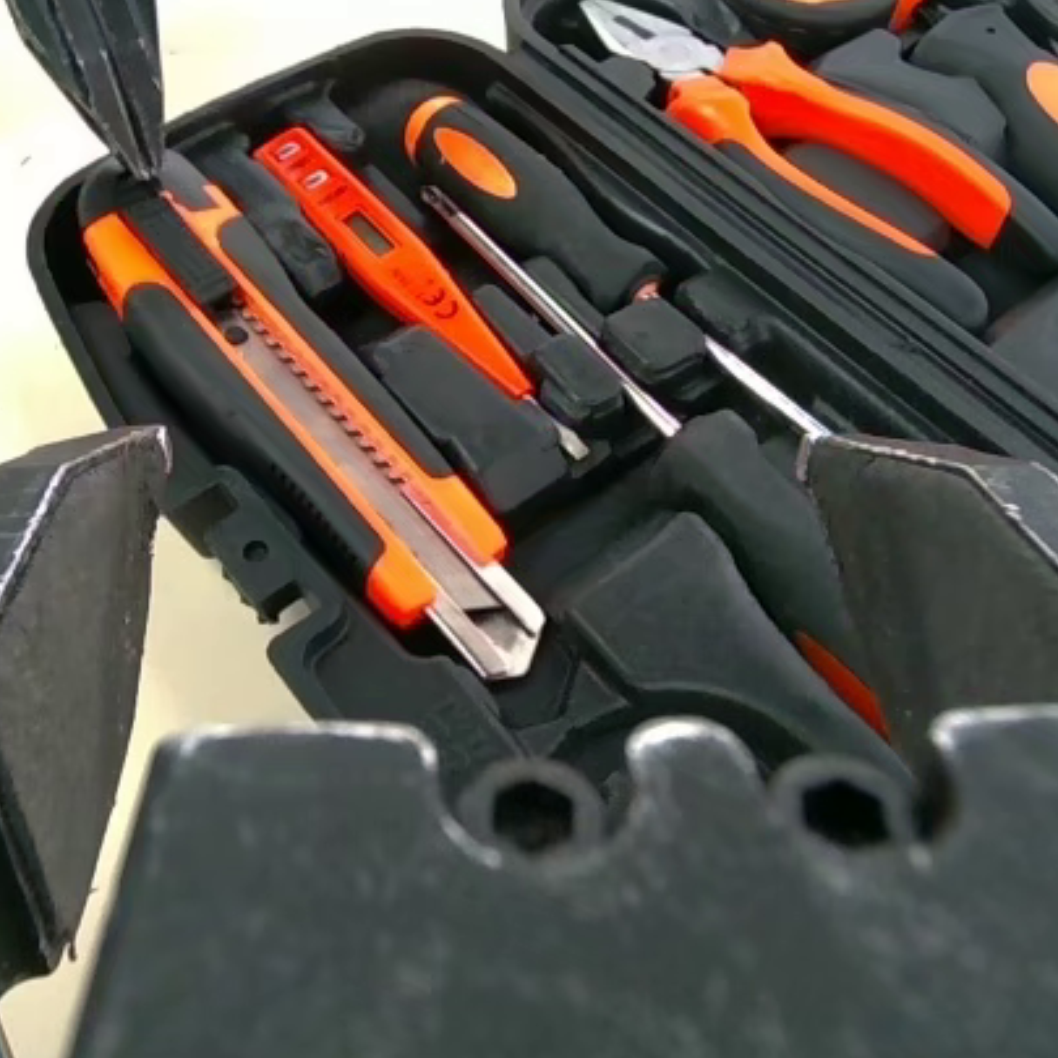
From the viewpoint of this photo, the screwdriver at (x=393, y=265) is 247 mm away.
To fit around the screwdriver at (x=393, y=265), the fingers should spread 17 mm.
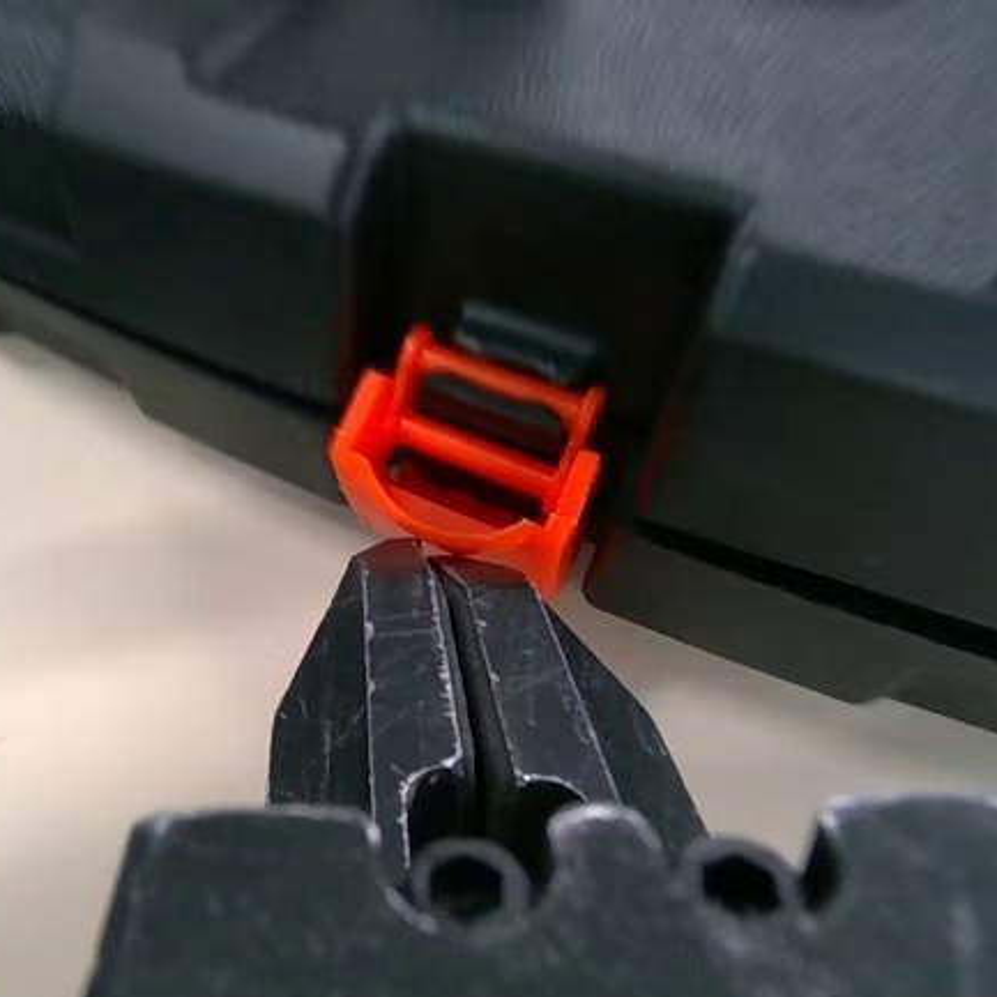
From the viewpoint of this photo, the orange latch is 106 mm away.
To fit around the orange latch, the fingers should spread 28 mm.
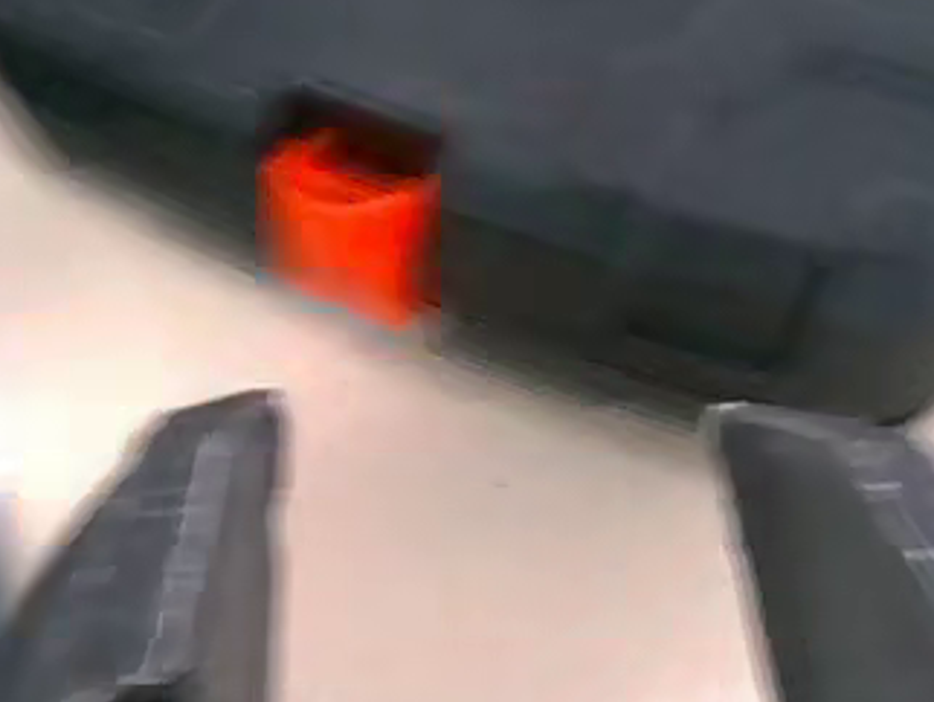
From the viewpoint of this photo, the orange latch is 210 mm away.
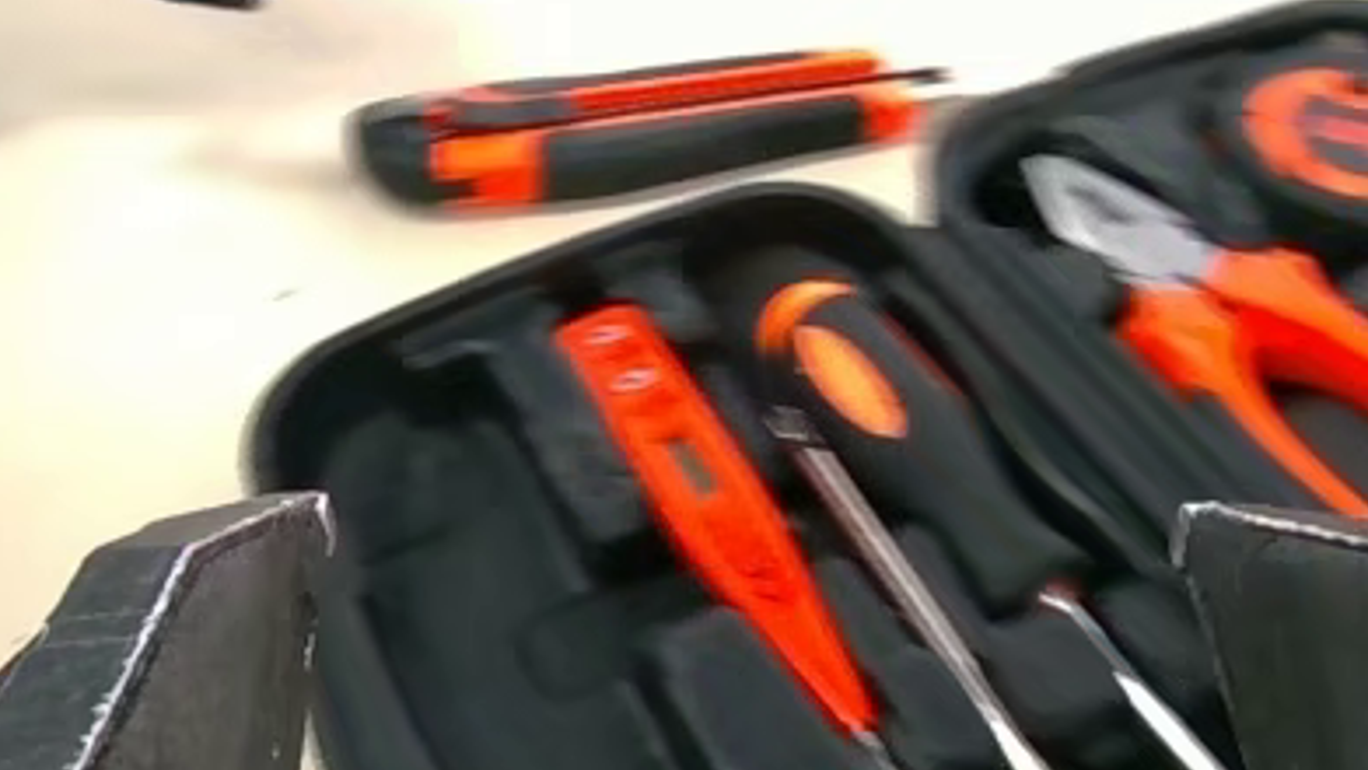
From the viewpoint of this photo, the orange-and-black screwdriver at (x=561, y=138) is 334 mm away.
